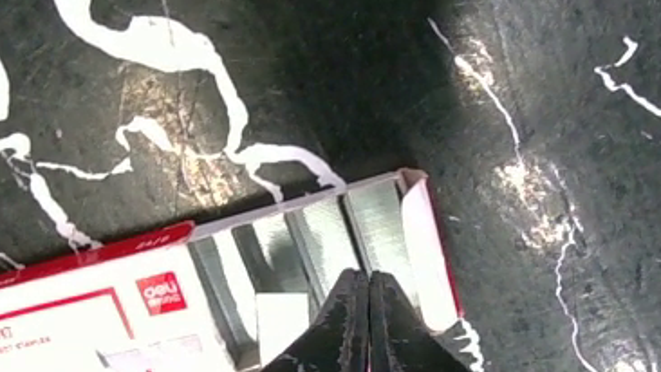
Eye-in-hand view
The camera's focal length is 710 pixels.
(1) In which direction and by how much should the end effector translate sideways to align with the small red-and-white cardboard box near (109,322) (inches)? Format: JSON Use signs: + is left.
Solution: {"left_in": 2.5}
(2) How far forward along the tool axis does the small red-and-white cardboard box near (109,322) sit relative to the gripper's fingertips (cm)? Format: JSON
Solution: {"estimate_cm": 0.5}
